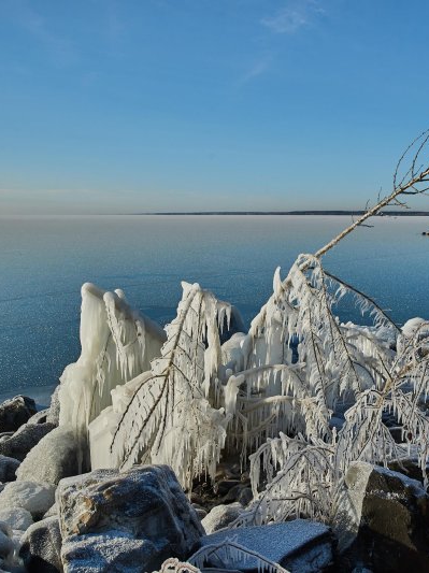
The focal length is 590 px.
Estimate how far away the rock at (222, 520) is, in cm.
358.8
